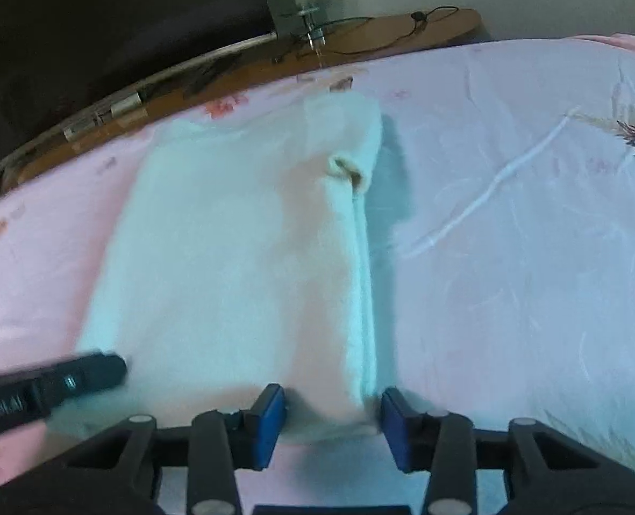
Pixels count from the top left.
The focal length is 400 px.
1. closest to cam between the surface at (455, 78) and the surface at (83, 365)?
surface at (83, 365)
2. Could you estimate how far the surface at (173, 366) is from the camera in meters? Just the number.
0.168
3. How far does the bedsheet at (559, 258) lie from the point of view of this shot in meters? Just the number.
0.186
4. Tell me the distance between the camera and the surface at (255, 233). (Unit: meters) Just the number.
0.200
